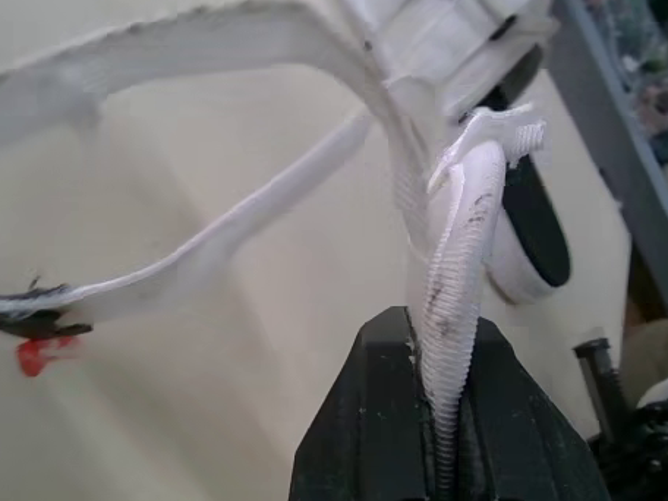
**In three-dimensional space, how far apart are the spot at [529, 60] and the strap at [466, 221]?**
Around 29.7 cm

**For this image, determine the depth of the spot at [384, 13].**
Around 30.1 cm

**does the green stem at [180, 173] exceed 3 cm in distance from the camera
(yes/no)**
Not in this picture

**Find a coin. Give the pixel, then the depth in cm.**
Not in the image

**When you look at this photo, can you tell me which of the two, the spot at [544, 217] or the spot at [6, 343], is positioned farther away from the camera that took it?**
The spot at [544, 217]

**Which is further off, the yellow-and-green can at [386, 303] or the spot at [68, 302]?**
Yellow-and-green can not visible

